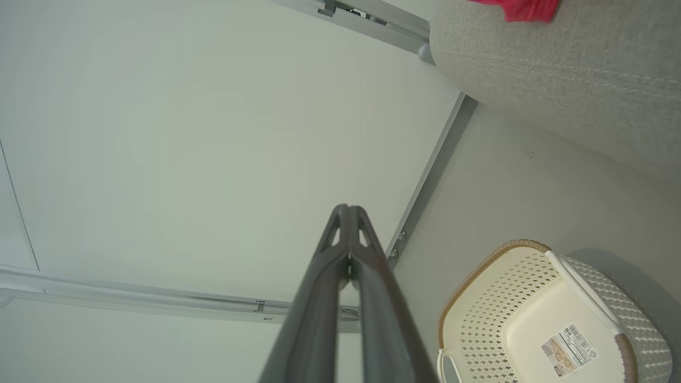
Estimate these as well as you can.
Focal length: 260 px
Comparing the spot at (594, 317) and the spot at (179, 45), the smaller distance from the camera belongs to the spot at (594, 317).
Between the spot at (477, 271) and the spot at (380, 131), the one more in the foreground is the spot at (477, 271).
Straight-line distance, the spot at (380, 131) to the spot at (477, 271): 441 mm.
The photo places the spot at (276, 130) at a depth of 706 mm.
